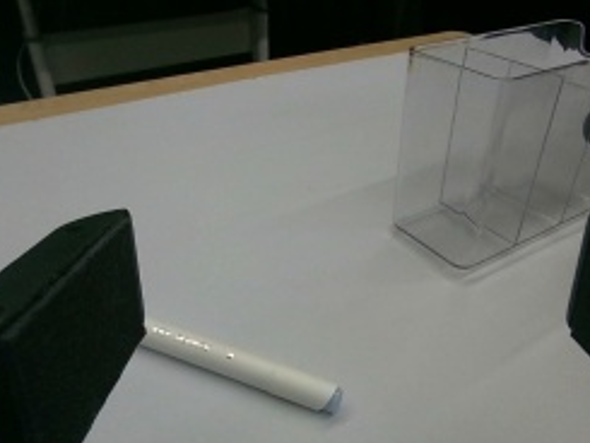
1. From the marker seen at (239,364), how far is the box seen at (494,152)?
14.7 cm
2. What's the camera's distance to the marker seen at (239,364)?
22.0 cm
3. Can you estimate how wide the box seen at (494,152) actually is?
9.5 cm
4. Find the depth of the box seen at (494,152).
23.6 cm
